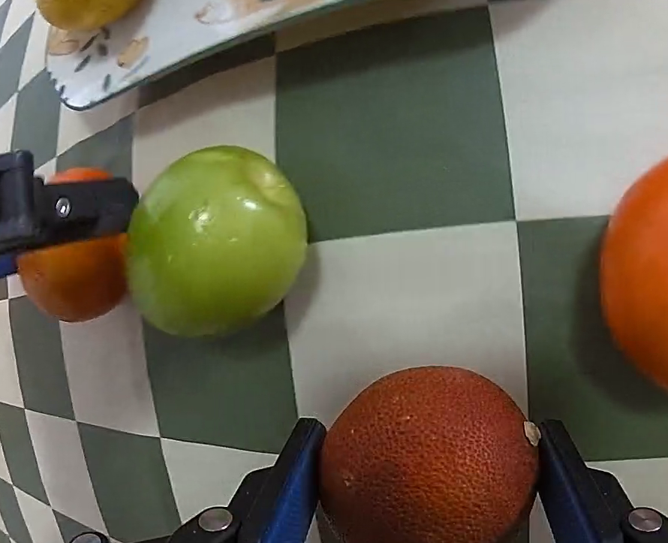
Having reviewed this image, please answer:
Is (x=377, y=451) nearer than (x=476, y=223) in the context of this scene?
Yes

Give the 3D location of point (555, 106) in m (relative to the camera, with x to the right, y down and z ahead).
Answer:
(0.063, -0.051, 0.120)

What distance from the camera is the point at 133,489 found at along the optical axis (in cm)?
20.8

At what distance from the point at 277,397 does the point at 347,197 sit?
75 mm

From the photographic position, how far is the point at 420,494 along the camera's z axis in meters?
0.081

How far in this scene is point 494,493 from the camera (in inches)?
3.14

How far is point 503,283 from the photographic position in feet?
0.420

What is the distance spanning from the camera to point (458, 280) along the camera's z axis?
0.134 metres

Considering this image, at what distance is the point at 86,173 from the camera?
169 millimetres

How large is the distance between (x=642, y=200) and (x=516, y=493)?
0.227ft

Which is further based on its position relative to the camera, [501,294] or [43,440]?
[43,440]

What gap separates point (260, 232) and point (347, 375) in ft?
0.191

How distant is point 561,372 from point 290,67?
0.139 m

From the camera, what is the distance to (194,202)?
0.394 feet

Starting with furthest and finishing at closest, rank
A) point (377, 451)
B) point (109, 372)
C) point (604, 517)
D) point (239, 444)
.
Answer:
1. point (109, 372)
2. point (239, 444)
3. point (377, 451)
4. point (604, 517)

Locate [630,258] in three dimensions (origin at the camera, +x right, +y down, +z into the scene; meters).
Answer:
(0.062, -0.004, 0.083)

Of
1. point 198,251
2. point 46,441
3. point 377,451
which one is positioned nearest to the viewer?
point 377,451

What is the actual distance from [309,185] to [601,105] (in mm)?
97

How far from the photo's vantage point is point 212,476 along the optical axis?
0.591ft

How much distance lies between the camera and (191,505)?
18.8 cm

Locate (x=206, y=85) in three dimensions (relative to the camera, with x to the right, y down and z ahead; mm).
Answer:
(-56, -77, 178)

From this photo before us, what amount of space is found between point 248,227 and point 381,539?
3.21 inches
